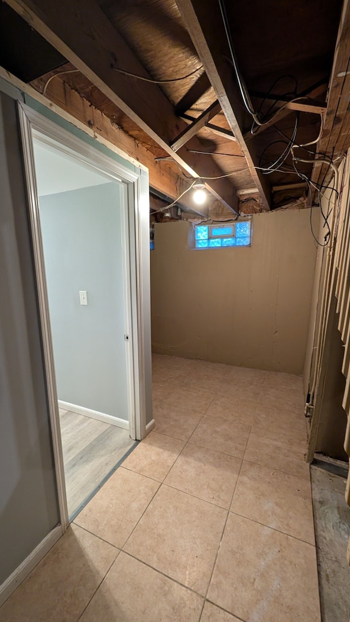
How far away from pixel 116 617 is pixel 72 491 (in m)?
0.77

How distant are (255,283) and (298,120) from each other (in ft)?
7.05

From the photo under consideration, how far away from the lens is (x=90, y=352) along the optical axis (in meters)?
2.33

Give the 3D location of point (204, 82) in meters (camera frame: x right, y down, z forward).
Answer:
(0.16, -1.20, 1.32)

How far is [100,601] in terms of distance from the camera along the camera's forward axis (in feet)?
3.50

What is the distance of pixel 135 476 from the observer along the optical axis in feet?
5.67

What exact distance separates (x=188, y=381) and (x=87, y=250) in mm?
2050

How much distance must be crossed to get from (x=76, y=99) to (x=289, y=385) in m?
3.38

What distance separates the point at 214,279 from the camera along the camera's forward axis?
370cm

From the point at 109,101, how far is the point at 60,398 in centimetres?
259

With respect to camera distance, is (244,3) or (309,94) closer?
(244,3)

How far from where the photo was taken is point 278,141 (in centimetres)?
188

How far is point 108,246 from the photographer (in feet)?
6.67

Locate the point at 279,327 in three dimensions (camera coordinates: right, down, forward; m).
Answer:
(1.45, 0.23, 3.42)

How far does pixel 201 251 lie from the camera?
373 cm

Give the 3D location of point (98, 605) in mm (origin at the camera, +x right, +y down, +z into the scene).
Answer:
(-338, 1300, 1051)

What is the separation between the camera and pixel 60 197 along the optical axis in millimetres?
2210

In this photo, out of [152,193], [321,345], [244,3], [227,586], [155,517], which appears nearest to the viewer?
[244,3]

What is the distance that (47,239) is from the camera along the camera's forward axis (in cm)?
233

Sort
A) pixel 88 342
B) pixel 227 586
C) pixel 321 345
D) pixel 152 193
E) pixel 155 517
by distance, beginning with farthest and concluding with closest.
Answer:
pixel 152 193, pixel 88 342, pixel 321 345, pixel 155 517, pixel 227 586

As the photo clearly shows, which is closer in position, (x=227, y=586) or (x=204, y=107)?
(x=227, y=586)

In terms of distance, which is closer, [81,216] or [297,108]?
[297,108]

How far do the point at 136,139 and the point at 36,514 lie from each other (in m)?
2.38
